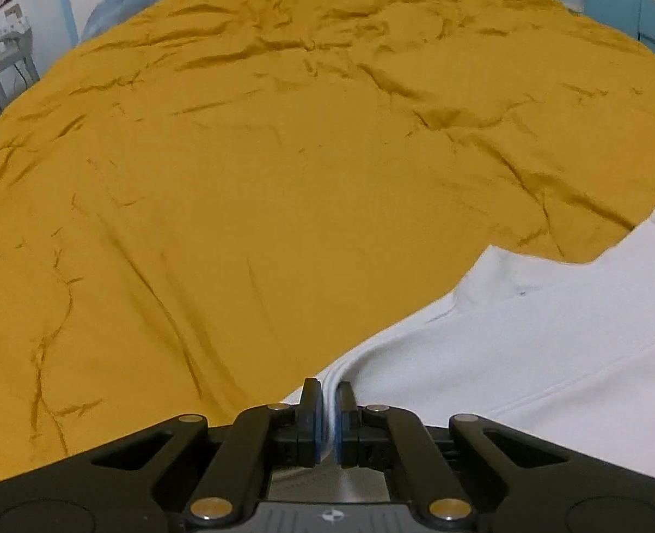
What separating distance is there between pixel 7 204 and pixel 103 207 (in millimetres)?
218

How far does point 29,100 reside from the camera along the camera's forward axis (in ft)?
2.123

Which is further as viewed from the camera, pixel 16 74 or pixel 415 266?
pixel 16 74

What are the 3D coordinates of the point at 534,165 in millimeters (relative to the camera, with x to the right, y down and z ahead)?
(161, -81, 281)

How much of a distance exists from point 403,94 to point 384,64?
0.099 m

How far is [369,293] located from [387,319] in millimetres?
20

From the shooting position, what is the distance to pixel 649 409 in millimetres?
123

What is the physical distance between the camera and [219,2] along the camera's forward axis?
3.079ft

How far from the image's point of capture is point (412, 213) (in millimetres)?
257

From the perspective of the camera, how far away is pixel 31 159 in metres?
0.499

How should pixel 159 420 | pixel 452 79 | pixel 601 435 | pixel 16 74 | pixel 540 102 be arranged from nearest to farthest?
1. pixel 601 435
2. pixel 159 420
3. pixel 540 102
4. pixel 452 79
5. pixel 16 74

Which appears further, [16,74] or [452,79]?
[16,74]

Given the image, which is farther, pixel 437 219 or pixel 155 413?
pixel 437 219

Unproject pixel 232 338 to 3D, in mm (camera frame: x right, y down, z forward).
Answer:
(-49, 37, 203)

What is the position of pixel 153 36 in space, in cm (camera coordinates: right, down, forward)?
(-44.3, -59.6, 84.9)

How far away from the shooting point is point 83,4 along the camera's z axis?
3.896ft

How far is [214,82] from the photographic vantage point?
1.845 ft

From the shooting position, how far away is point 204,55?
0.768 metres

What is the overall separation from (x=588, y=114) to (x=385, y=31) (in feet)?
1.466

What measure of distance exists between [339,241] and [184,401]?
13.0cm

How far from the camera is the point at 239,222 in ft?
0.908

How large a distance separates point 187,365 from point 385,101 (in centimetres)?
33.3

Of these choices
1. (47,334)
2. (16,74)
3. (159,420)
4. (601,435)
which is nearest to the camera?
(601,435)
